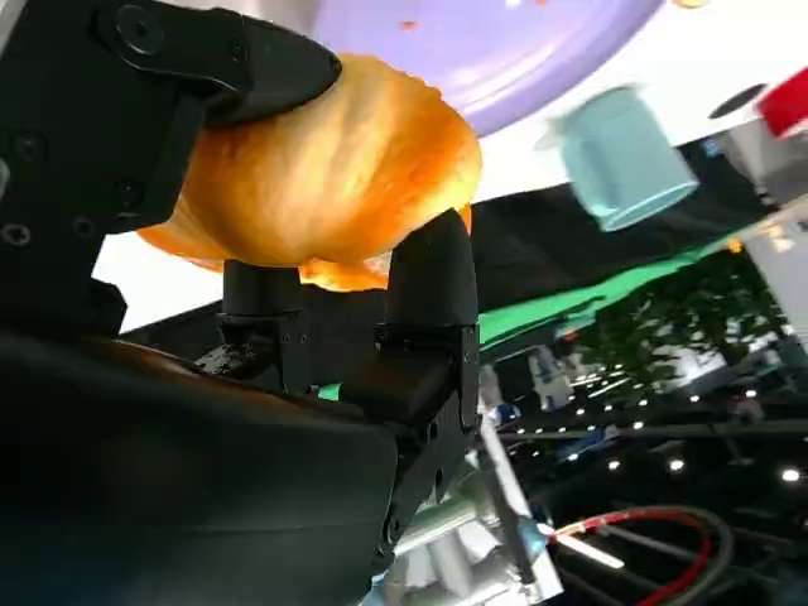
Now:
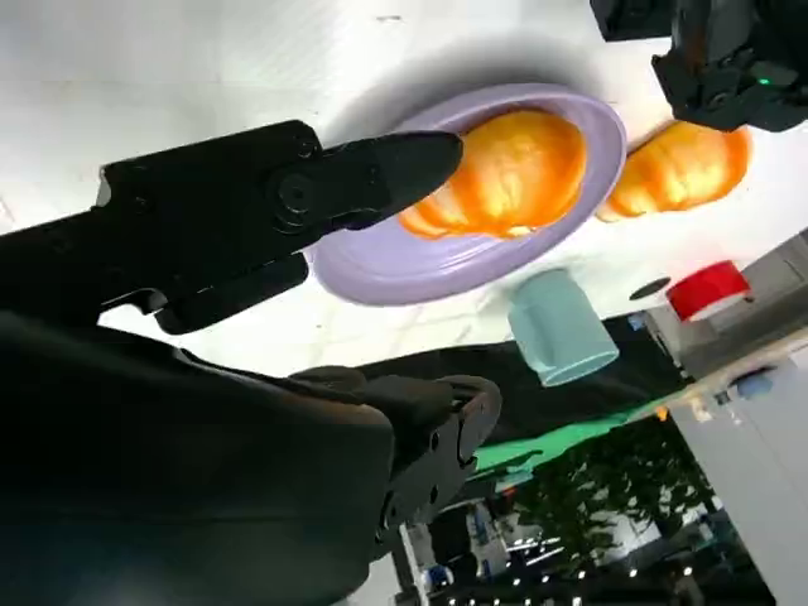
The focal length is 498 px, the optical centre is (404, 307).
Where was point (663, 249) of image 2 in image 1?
[761, 43]
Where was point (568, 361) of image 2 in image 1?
[632, 201]
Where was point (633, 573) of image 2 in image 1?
[694, 399]
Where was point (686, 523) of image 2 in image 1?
[752, 351]
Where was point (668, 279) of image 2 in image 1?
[758, 89]
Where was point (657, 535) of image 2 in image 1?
[721, 364]
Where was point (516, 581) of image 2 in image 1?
[580, 411]
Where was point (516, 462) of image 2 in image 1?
[577, 309]
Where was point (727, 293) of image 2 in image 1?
out of view
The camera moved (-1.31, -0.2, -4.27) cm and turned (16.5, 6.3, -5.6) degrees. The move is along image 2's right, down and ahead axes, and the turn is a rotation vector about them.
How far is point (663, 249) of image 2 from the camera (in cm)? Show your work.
Same point in image 1: (761, 43)
Lens distortion: small
With the camera's turn undone = (761, 43) rotated by (-16.5, -6.3, 5.6) degrees = (671, 244)
Parallax in x = 671 - 663 = 8 px, too small to triangulate
Depth ≈ 54.6 cm
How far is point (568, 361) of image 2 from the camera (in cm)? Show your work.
Same point in image 1: (632, 201)
Lens distortion: small
With the camera's turn undone = (632, 201) rotated by (-16.5, -6.3, 5.6) degrees = (568, 366)
Parallax in y = 366 - 361 = 5 px, too small to triangulate
Depth ≈ 45.2 cm
